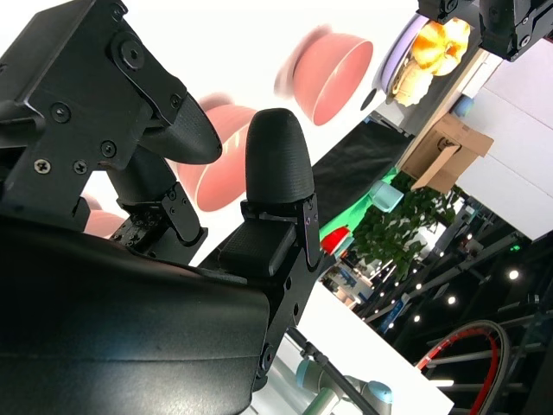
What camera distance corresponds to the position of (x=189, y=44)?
0.865ft

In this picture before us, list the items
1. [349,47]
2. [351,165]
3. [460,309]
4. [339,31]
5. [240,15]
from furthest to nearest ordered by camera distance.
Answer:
[460,309] > [351,165] > [339,31] > [349,47] > [240,15]

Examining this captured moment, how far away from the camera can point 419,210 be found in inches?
147.81

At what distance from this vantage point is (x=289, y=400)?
2.859 metres

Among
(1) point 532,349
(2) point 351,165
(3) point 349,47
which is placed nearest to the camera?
(3) point 349,47

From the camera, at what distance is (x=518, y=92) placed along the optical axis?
1908 mm

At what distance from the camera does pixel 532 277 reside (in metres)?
3.995

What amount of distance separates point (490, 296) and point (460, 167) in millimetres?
3260

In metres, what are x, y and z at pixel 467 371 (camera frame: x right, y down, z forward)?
(2.273, 1.945, 4.052)

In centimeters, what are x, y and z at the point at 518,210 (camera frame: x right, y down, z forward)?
(159.3, 0.5, 224.6)

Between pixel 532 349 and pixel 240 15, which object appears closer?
pixel 240 15

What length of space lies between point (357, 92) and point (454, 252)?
5.040 m

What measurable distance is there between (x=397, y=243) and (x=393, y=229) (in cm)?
15.0

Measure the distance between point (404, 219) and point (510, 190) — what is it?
5.011 feet

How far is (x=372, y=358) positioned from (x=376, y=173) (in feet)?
4.575

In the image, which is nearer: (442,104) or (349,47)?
(349,47)

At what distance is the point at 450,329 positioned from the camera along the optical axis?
15.403 ft

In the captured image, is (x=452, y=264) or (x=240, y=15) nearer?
(x=240, y=15)

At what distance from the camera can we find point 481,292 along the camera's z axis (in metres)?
4.490

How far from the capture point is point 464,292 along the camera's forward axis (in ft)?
16.009

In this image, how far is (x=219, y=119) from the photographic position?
12.56 inches

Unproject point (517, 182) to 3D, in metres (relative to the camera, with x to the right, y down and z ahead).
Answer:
(1.526, -0.172, 2.158)

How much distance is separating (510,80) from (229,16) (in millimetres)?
2192
